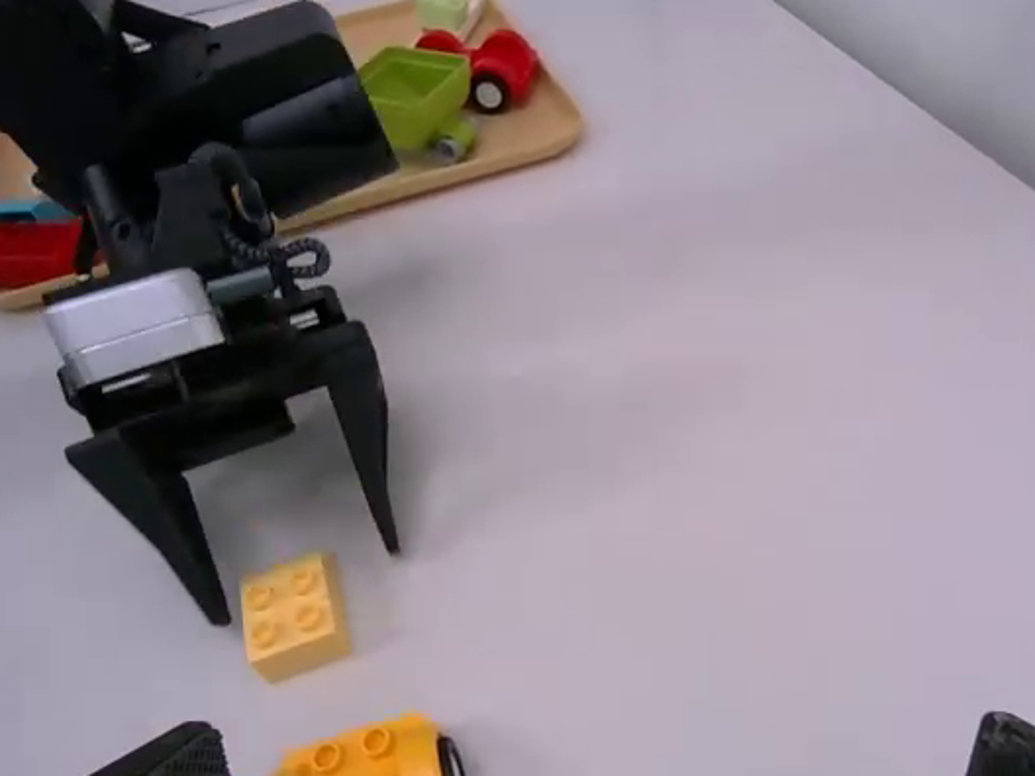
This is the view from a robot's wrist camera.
gripper opening for the pale yellow studded block seen at (289, 602) - 3.4 cm.
